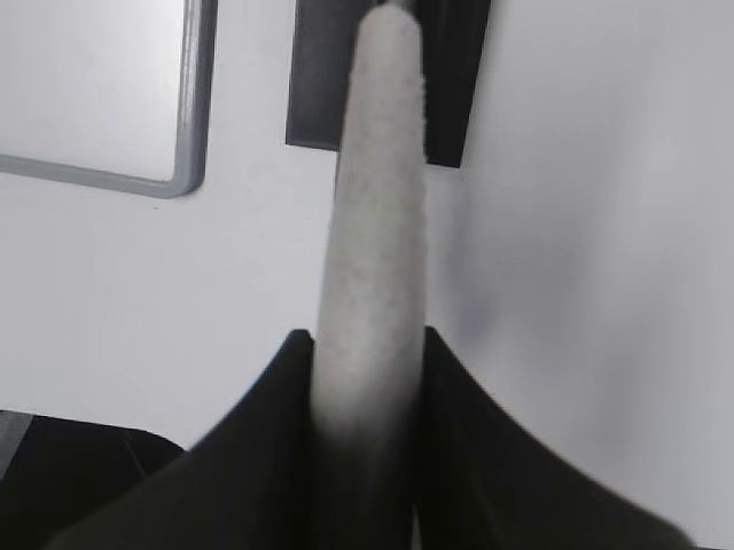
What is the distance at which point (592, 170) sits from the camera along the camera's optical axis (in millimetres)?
250

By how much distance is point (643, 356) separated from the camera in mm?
280

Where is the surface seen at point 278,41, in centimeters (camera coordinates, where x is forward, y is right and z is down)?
(23.4, -3.8, -8.8)

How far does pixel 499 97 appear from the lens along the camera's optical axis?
240 millimetres

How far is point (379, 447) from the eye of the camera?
0.09m

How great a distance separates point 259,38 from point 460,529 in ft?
0.70

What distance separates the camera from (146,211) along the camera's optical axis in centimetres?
25.8

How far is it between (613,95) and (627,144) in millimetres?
23

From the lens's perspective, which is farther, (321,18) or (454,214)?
(454,214)

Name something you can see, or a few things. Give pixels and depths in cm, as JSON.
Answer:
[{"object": "knife handle", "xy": [376, 206], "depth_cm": 10.0}, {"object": "pale whitish handle", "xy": [373, 229], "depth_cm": 9.9}]

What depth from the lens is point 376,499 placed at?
0.09m

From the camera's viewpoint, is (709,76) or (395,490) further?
(709,76)

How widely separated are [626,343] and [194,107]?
0.23 m

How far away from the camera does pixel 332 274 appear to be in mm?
99

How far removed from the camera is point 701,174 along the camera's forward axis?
251 mm

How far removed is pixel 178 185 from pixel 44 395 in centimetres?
13.8

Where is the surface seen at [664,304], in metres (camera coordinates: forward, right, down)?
(0.271, 0.141, 0.024)

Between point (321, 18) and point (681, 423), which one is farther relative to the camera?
point (681, 423)
